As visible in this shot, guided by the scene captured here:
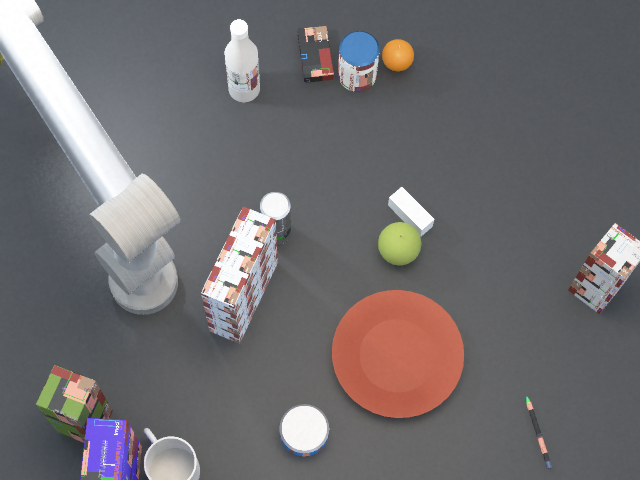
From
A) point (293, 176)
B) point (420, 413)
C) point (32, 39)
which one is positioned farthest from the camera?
point (293, 176)

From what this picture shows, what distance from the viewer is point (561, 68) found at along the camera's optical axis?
2523mm

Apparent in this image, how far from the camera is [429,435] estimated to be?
226.8cm

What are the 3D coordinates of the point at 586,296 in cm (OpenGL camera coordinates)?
(47.3, -10.0, -232.8)

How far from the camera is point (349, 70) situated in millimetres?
2423

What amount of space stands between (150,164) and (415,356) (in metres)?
0.61

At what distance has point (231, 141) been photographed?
2458mm

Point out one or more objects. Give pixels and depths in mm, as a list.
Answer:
- can (278, 212): 2265 mm
- bottle (242, 64): 2352 mm

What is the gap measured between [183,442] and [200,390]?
13.2 cm

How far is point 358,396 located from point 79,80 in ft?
2.66

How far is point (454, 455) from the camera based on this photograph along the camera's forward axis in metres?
2.26

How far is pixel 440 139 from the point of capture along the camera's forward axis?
97.09 inches

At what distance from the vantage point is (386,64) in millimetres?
2487

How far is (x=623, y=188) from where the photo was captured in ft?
7.99

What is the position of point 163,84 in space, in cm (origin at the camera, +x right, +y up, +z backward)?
(-29.8, 29.6, -249.8)

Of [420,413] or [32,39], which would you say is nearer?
[32,39]

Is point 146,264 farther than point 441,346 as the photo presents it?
No

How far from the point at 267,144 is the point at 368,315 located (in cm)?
38.5
